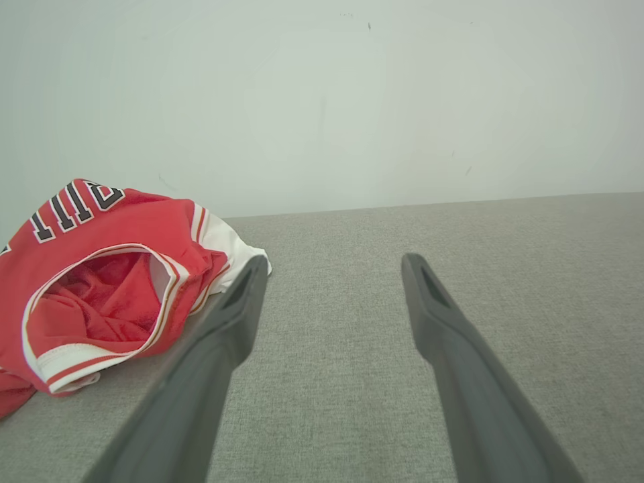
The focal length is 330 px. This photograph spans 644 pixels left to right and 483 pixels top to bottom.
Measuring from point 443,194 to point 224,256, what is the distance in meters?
0.495

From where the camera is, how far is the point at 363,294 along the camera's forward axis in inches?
11.42

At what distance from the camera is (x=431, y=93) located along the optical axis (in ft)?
1.894

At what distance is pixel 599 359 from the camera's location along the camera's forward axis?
0.692 feet

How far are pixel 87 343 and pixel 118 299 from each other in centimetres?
6.3

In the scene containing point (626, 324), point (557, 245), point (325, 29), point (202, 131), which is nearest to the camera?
point (626, 324)

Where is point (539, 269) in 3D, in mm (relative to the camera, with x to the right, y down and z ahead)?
(207, 27, 298)

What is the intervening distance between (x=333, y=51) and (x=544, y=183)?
0.484 meters

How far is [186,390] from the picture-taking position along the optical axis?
0.064 m

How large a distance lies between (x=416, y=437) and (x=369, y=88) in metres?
0.550

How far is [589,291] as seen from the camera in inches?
10.43

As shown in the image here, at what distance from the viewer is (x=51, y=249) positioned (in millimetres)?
284

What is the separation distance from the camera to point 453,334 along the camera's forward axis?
0.073 meters

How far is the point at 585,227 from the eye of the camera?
1.185 ft

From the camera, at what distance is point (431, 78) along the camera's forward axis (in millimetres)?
566

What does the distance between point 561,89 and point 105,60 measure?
0.803 m

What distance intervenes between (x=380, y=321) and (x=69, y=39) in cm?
68.8

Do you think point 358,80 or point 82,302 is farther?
point 358,80

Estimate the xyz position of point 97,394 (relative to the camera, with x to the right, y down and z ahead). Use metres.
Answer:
(-0.167, 0.114, 0.234)

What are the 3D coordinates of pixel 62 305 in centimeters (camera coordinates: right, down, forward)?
(-18.7, 4.6, 23.0)

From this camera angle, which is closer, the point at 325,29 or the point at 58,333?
the point at 58,333

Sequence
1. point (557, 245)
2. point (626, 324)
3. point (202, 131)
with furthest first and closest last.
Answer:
1. point (202, 131)
2. point (557, 245)
3. point (626, 324)

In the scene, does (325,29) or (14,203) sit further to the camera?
(14,203)
